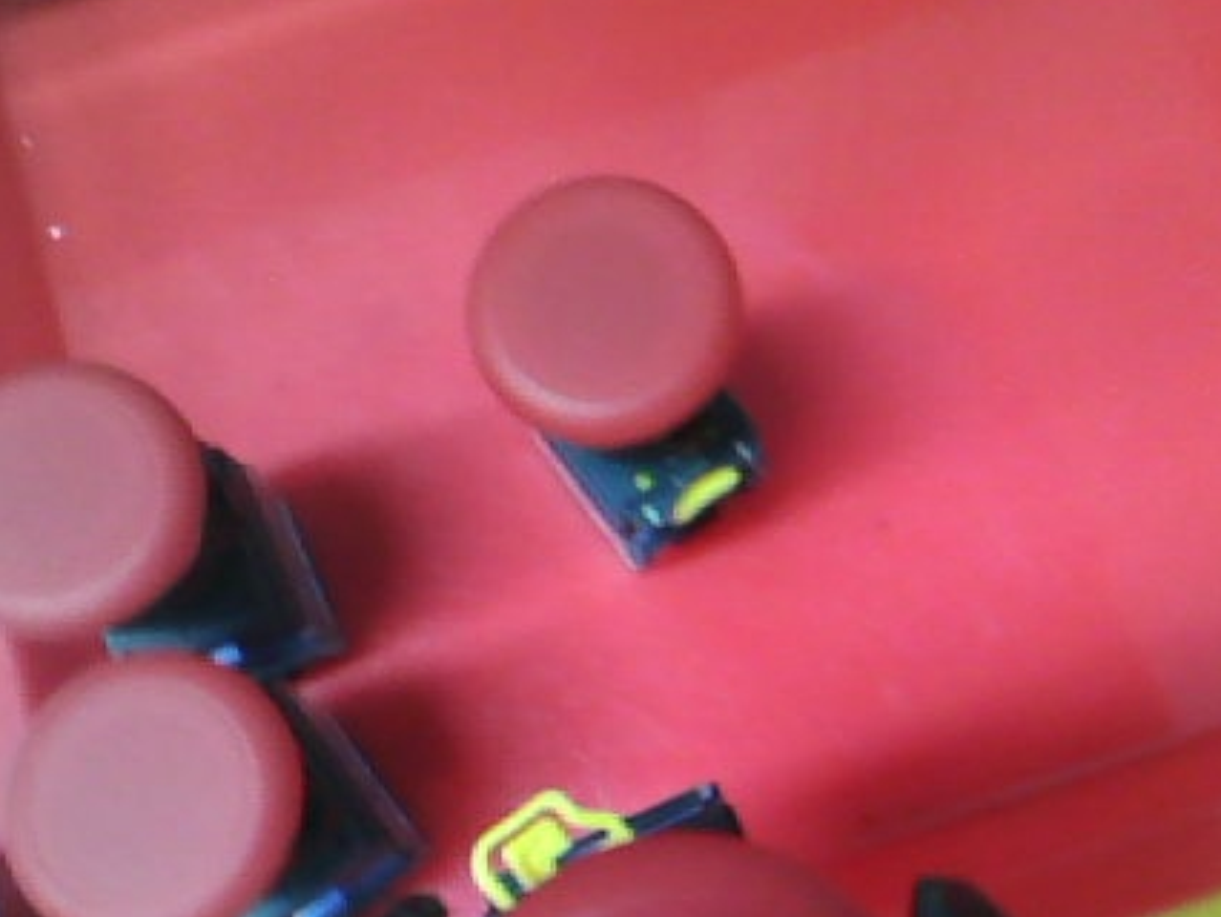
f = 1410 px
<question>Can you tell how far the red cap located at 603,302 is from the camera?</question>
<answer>7.6 in.</answer>
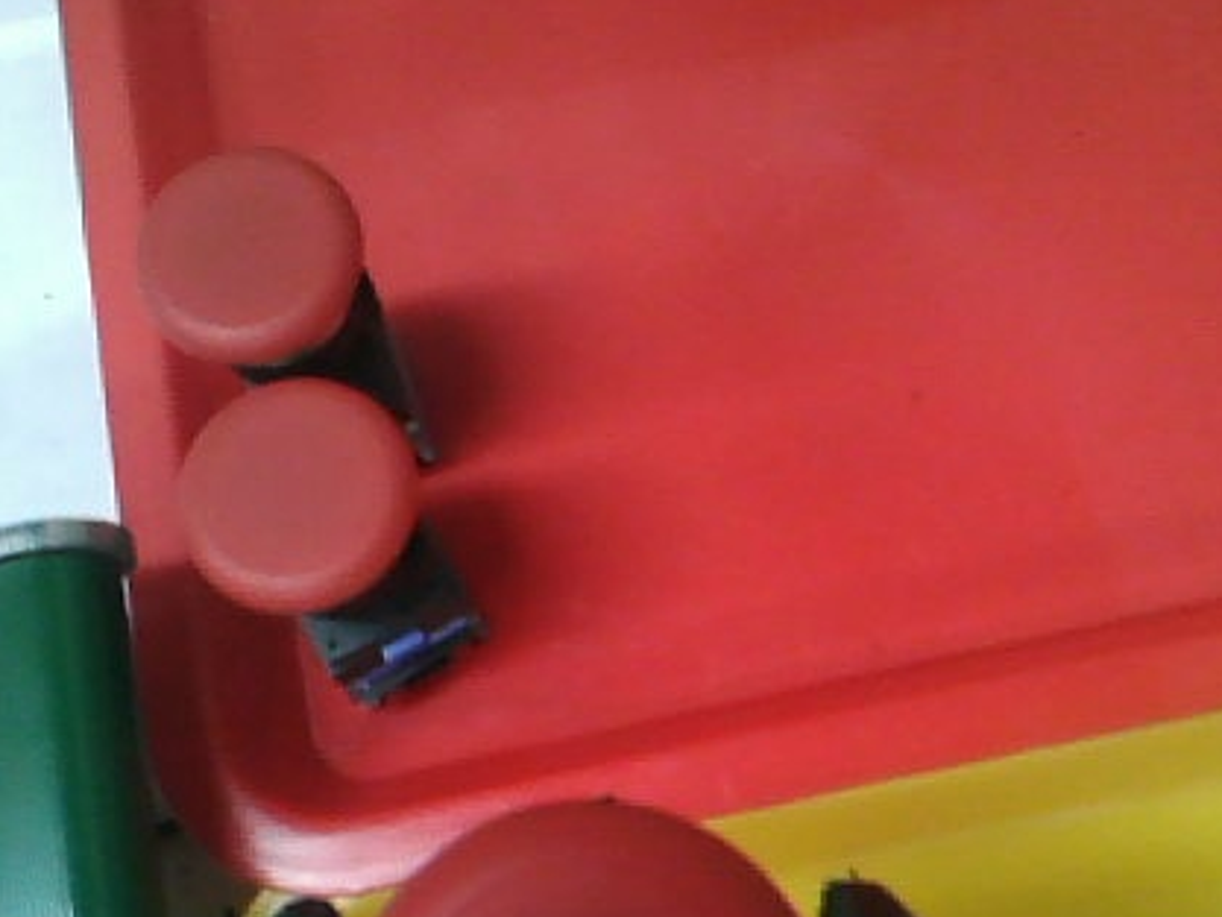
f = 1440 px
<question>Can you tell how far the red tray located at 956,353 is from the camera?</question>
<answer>12.0 in.</answer>
